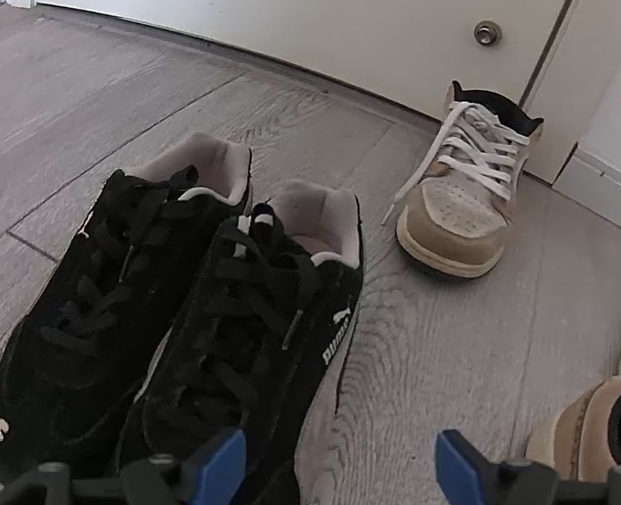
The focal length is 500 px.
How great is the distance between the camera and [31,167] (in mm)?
392

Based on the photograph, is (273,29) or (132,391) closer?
(132,391)

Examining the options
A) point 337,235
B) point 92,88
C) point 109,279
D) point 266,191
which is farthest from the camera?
point 92,88

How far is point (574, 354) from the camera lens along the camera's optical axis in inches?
13.92

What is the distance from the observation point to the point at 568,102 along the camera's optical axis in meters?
0.479

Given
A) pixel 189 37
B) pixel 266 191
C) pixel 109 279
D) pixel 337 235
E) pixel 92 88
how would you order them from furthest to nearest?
pixel 189 37
pixel 92 88
pixel 266 191
pixel 337 235
pixel 109 279

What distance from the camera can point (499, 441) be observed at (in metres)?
0.283

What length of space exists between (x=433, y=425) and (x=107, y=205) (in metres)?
0.225

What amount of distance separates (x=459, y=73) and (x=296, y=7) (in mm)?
208

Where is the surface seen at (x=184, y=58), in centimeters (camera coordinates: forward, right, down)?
(60.2, -16.3, -25.2)

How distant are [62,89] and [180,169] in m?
0.335

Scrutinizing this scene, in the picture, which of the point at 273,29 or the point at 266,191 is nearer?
the point at 266,191

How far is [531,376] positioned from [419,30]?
15.17 inches

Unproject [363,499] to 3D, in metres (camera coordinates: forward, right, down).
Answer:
(0.241, 0.027, 0.129)

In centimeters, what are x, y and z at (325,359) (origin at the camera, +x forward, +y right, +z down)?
(23.3, 0.7, 5.0)

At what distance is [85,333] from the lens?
219 millimetres

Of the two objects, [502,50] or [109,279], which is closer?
[109,279]

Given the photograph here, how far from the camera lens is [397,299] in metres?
0.356

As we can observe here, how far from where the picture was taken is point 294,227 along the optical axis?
0.306 m

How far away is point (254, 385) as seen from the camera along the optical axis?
211 millimetres

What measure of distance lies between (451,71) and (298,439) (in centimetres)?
45.1

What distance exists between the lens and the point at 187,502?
8.5cm

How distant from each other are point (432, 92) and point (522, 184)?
0.146 meters
